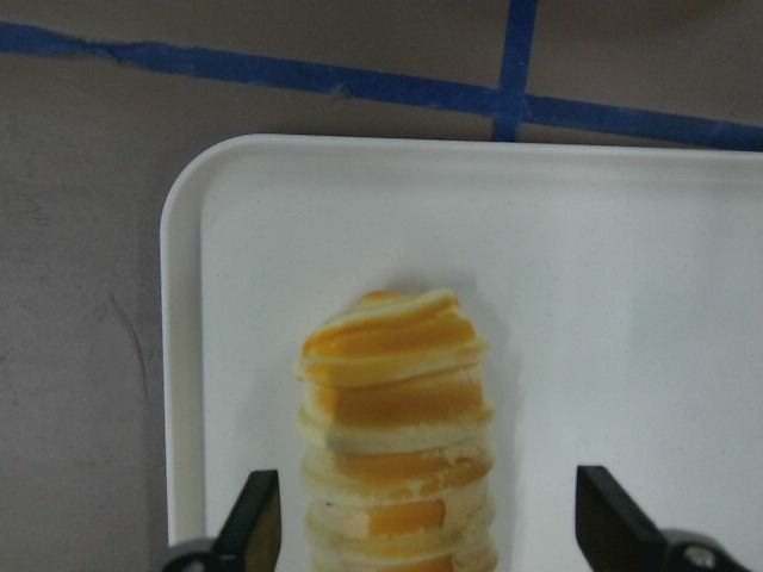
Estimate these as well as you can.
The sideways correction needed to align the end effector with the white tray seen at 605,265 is 7.2 cm to the right.
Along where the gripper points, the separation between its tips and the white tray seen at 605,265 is 5.5 cm.
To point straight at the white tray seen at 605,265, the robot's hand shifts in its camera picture up.
